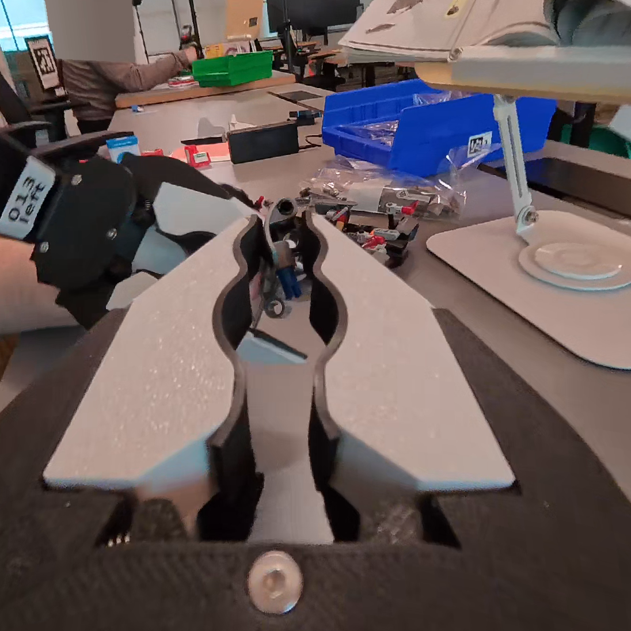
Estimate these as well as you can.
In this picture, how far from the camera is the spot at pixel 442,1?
15.9in.
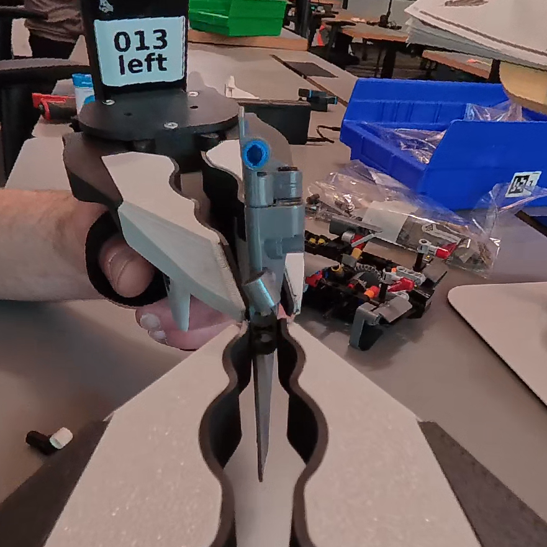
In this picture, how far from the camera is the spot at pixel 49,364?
12.2in.
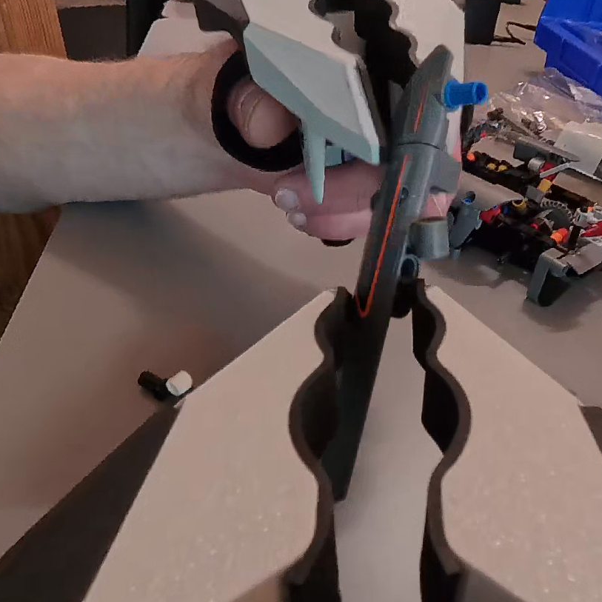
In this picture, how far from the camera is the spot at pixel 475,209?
13.8in.
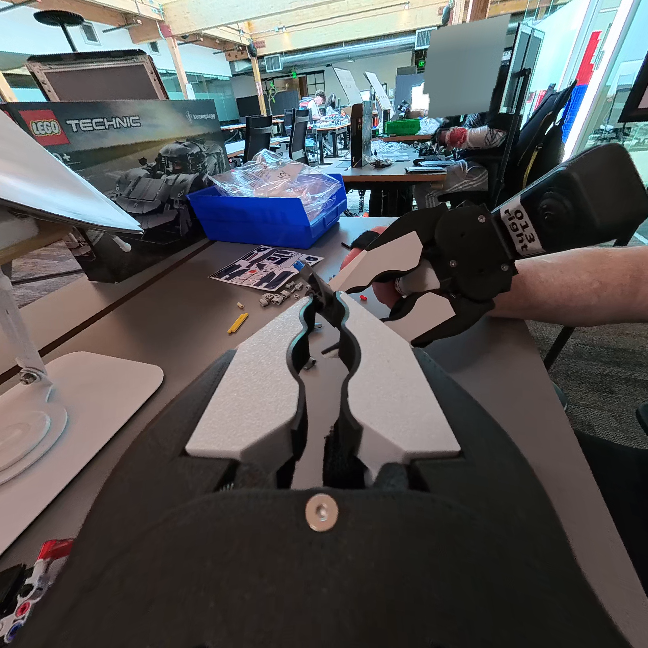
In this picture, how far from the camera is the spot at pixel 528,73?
49.7in.
